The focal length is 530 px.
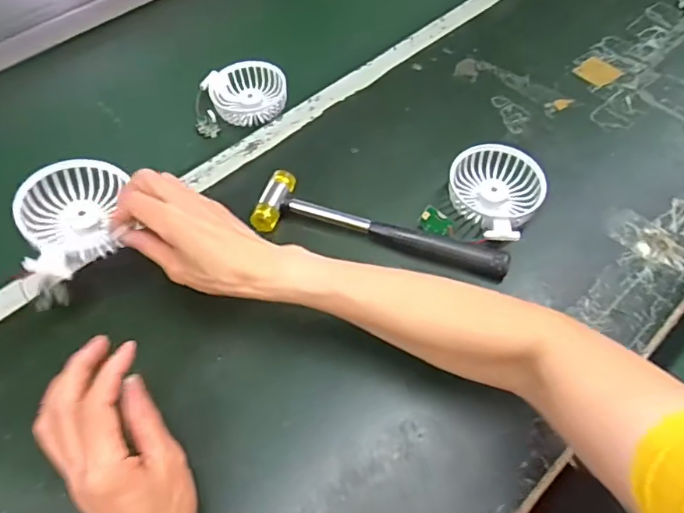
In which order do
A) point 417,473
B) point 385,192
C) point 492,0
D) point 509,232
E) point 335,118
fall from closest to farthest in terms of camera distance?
point 417,473 → point 509,232 → point 385,192 → point 335,118 → point 492,0

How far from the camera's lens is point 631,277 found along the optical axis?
1.593 ft

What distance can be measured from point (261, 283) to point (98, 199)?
0.17 m

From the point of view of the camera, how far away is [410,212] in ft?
1.70

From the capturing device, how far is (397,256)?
0.50m

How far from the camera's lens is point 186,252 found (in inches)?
15.84

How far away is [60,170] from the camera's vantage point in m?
0.45

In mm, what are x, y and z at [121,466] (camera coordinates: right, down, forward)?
(-130, 123, 326)

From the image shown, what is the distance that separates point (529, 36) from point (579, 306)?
371mm

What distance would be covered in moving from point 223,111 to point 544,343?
0.45m

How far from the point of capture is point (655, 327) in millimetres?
457

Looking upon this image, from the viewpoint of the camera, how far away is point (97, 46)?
77.7cm

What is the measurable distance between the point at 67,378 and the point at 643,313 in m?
0.45

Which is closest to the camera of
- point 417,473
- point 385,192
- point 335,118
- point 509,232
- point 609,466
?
point 609,466

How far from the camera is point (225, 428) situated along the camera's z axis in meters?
0.42

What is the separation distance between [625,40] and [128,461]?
28.07 inches

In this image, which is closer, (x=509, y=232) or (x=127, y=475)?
(x=127, y=475)

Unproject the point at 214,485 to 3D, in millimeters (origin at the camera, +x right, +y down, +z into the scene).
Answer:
(-91, 164, 399)

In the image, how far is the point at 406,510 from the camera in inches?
15.35

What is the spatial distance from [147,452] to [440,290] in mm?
222

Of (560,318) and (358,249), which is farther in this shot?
(358,249)

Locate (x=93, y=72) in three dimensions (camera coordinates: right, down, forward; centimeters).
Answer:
(-36.3, -27.1, 77.9)

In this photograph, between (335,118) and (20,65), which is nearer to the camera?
(335,118)
